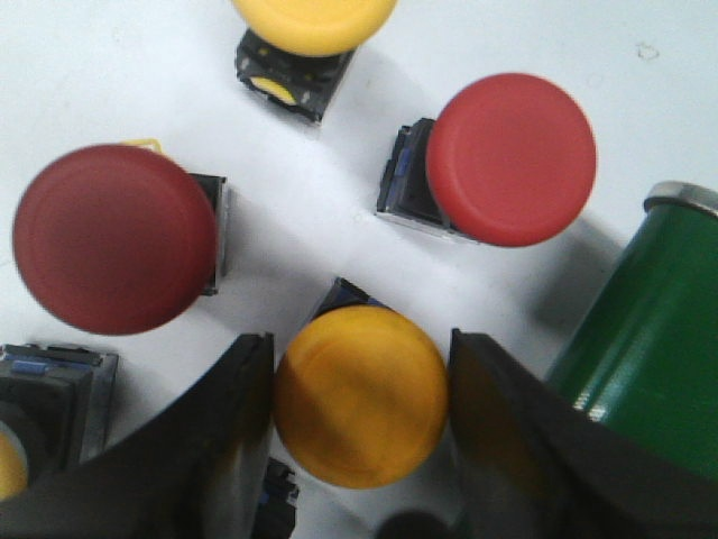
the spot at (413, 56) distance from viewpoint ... 19.4 cm
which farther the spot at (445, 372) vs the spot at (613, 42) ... The spot at (613, 42)
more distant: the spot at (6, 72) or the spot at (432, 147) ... The spot at (6, 72)
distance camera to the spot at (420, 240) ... 19.5 cm
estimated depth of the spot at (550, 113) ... 12.1 cm
